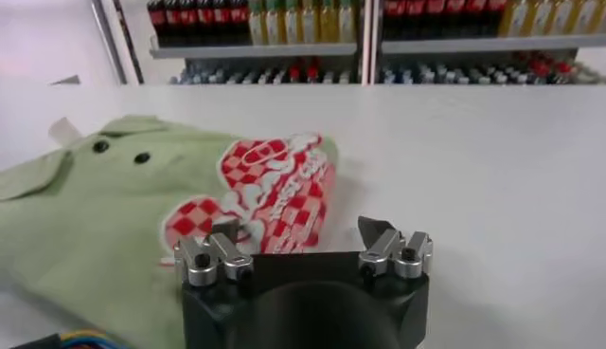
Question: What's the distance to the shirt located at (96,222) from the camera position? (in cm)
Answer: That's 24.3 centimetres.

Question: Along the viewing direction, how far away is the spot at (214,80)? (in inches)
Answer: Looks like 54.8 inches.

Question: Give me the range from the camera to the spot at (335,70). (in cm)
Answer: About 147.1 centimetres.

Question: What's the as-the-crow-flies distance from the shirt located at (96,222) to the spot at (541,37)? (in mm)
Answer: It's about 1434 millimetres.

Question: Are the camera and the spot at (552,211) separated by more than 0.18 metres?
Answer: yes

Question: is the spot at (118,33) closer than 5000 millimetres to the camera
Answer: yes

